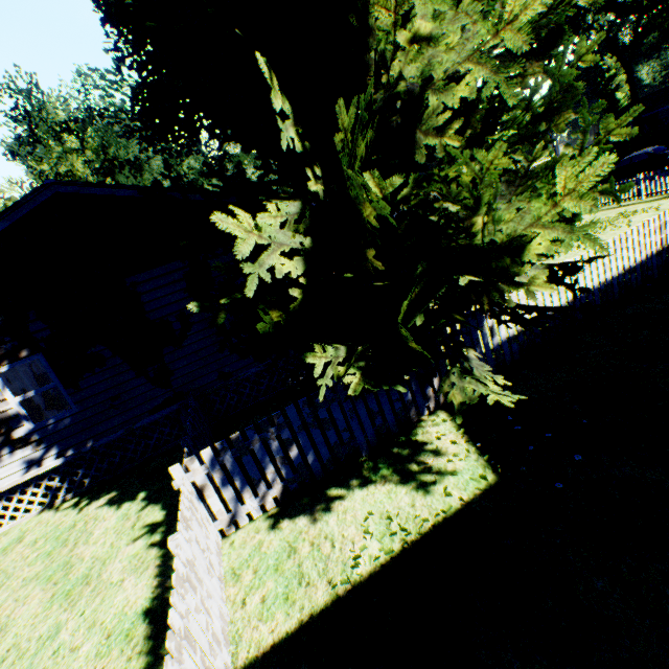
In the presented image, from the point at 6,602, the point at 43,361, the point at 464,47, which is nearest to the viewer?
the point at 464,47

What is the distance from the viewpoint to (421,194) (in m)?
4.59

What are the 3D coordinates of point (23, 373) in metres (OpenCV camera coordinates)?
(-11.10, 1.40, 11.94)

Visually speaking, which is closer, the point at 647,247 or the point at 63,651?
the point at 63,651

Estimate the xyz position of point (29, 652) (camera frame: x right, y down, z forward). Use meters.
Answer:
(-4.09, 4.27, 4.49)

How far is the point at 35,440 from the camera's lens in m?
7.91

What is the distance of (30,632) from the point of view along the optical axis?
189 inches

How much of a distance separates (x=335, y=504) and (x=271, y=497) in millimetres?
1049

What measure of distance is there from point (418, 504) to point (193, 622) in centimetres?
286

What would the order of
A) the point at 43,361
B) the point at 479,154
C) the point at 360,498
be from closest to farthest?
the point at 479,154
the point at 360,498
the point at 43,361

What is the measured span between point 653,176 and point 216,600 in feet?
78.5

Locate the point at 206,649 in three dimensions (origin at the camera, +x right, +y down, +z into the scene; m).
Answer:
(-1.17, 2.88, 3.06)

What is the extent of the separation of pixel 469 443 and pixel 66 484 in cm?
954

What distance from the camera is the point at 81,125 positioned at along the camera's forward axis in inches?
1948

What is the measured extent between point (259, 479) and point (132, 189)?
6.87 meters

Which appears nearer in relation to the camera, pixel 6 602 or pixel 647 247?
pixel 6 602

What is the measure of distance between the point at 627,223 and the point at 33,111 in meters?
67.7

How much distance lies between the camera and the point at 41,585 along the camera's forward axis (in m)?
5.67

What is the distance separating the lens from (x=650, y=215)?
14.0 metres

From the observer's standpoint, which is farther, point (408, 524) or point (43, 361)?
point (43, 361)

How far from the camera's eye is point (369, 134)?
3.37 metres

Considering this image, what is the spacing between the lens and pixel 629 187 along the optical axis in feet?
13.4

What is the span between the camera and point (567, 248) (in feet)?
11.5
